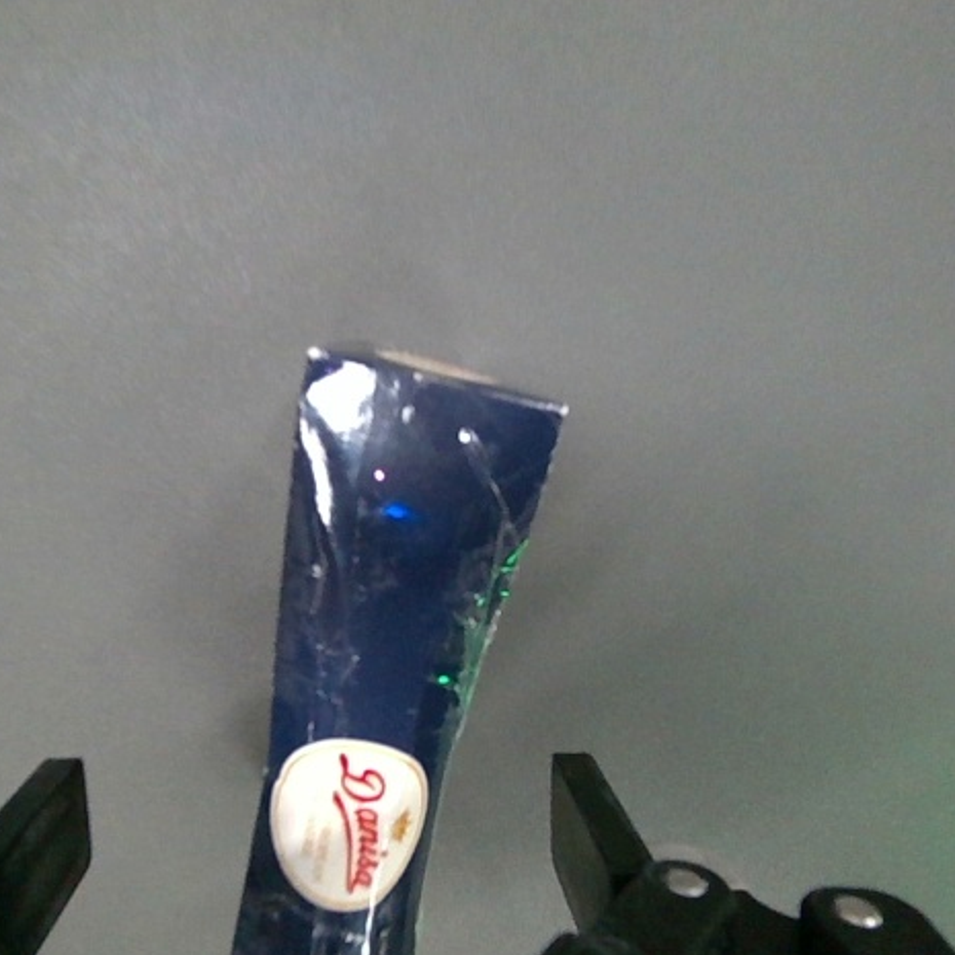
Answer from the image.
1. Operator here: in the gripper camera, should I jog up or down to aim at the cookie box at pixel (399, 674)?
Go up to aim at the cookie box at pixel (399, 674).
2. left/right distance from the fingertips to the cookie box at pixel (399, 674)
Roughly 1.7 cm to the right for the cookie box at pixel (399, 674).
